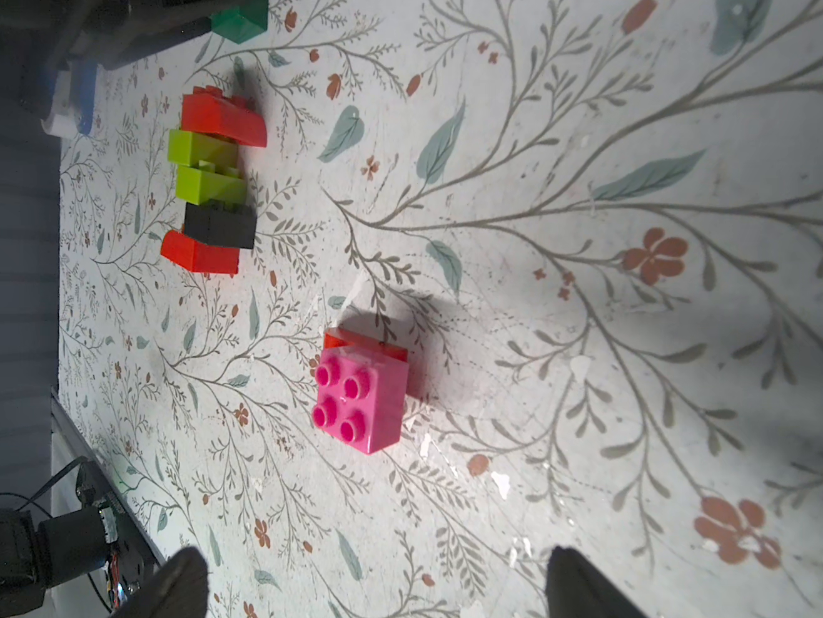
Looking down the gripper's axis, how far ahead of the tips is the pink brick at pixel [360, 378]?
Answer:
Approximately 2.7 inches.
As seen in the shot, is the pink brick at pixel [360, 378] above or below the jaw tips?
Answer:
Above.
